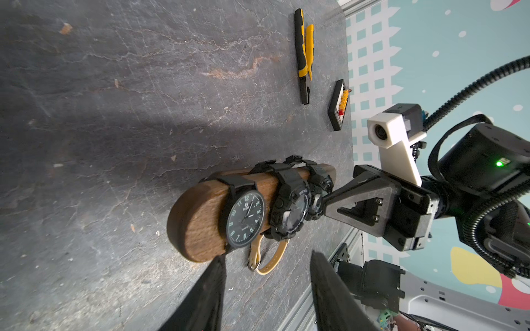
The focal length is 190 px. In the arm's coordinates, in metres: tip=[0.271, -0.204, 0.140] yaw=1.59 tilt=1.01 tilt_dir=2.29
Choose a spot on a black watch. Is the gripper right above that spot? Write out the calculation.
Black watch: pixel (241, 218)
Where the gripper would land: (213, 246)
Error right in the picture ≈ 0.015 m
Error up in the picture ≈ 0.016 m
Picture right, in the arm's axes = (cos(yaw), sin(yaw)) = (cos(1.59), sin(1.59)) = (-0.019, 1.000)
Picture up, in the arm's axes = (-sin(yaw), cos(yaw)) = (-1.000, -0.019)
Move = error right × picture right + error up × picture up = 0.015 × (-0.019, 1.000) + 0.016 × (-1.000, -0.019) = (-0.016, 0.015) m
New position = tip + move = (0.271, -0.204) + (-0.016, 0.015) = (0.255, -0.189) m
Distance to move = √((-0.016)² + 0.015²) = 0.022 m
Lined up (within 0.02 m)? 0.022 ≥ 0.02, so no
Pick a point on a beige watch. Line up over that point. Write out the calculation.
Beige watch: pixel (254, 256)
Where the gripper would land: (213, 246)
Error right in the picture ≈ 0.113 m
Error up in the picture ≈ -0.054 m
Picture right, in the arm's axes = (cos(yaw), sin(yaw)) = (cos(1.59), sin(1.59)) = (-0.019, 1.000)
Picture up, in the arm's axes = (-sin(yaw), cos(yaw)) = (-1.000, -0.019)
Move = error right × picture right + error up × picture up = 0.113 × (-0.019, 1.000) + (-0.054) × (-1.000, -0.019) = (0.052, 0.114) m
New position = tip + move = (0.271, -0.204) + (0.052, 0.114) = (0.323, -0.090) m
Distance to move = √(0.052² + 0.114²) = 0.125 m
Lined up before the move (within 0.02 m)? 0.125 ≥ 0.02, so no
